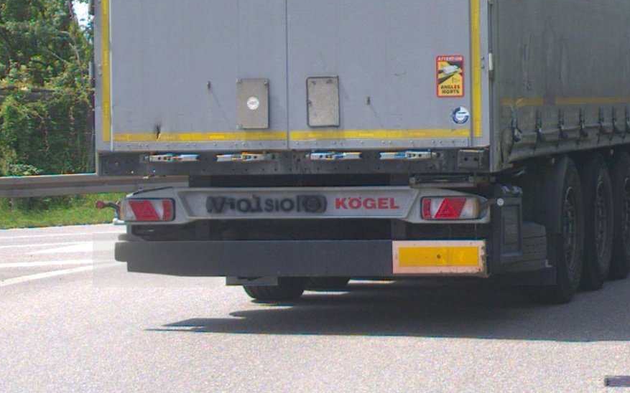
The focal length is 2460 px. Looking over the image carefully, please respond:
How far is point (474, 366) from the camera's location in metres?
14.1

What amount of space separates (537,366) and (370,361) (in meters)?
0.97

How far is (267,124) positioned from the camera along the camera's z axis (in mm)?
14791

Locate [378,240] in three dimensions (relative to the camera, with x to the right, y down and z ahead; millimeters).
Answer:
(443, 303, 16974)

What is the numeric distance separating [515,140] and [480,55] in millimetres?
545

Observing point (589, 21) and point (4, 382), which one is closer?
point (4, 382)

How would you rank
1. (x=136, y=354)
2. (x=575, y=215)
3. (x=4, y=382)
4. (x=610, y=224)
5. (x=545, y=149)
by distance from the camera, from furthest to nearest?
(x=610, y=224) → (x=575, y=215) → (x=545, y=149) → (x=136, y=354) → (x=4, y=382)

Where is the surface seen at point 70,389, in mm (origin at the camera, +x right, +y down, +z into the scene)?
(-1239, 977, 12624)

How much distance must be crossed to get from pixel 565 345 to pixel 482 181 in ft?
3.60

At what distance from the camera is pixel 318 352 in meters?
14.3

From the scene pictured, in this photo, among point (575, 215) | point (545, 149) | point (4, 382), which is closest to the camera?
point (4, 382)

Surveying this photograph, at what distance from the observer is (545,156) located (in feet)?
49.1

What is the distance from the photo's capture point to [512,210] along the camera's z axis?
47.7 ft

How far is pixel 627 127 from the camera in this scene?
1847cm

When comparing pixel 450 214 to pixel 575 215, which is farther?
pixel 575 215

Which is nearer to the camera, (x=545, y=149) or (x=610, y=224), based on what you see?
(x=545, y=149)

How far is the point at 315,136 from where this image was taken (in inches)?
584

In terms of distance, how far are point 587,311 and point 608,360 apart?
3.25 metres

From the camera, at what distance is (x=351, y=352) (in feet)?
46.9

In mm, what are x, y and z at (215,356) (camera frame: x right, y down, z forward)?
(-575, 914, 14235)

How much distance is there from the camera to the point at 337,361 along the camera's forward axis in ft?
45.1

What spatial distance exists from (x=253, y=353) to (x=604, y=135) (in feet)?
13.2

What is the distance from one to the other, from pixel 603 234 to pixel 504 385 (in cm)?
525
